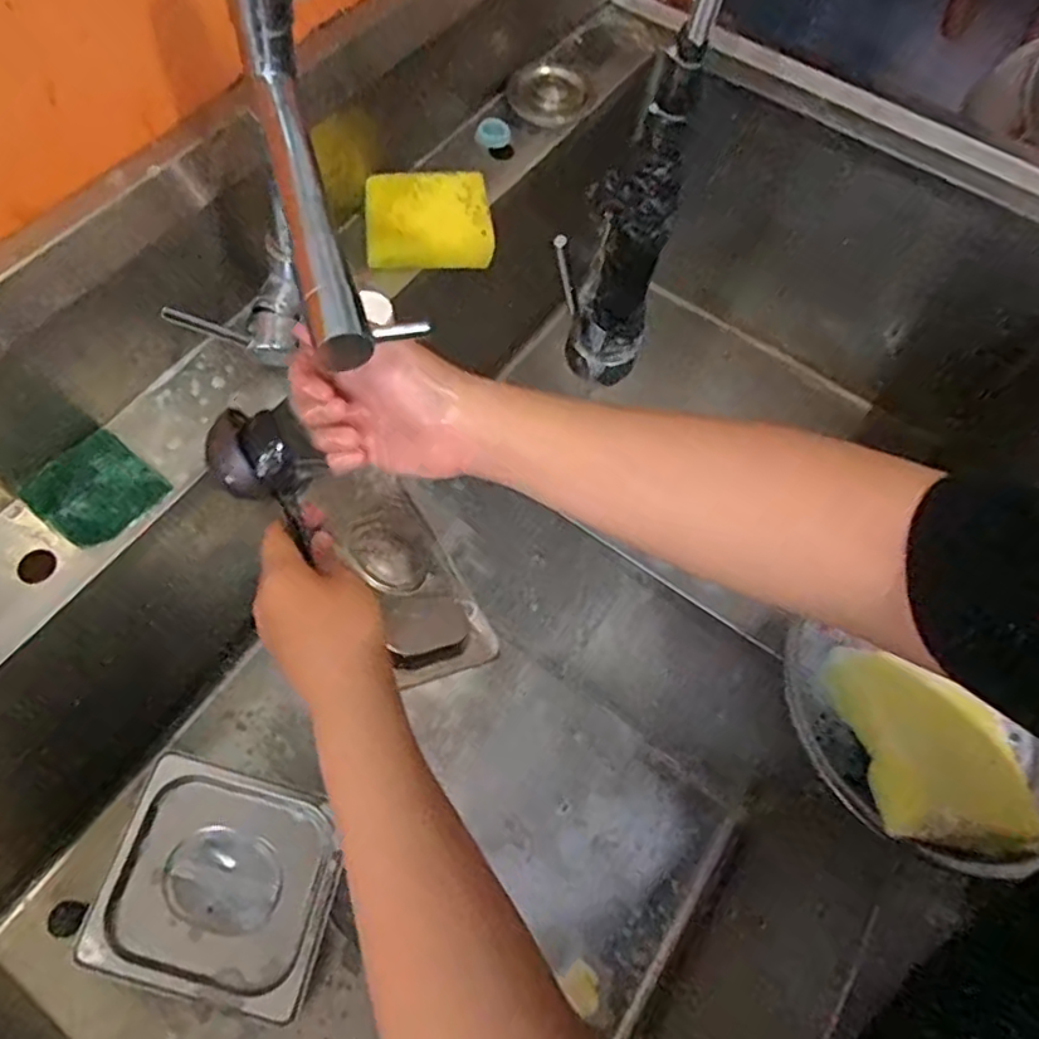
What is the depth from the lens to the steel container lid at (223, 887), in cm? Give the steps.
Edge pixels: (112, 862), (325, 935)
True size parallel to the image plane ≈ 17.6 cm
Size in pixels = sqrt((325 - 112)^2 + (935 - 862)^2) = 225 px
Focal length ≈ 760 px
Depth = focal length * true size / size in pixels = 760 * 17.6 / 225 = 59.4 cm
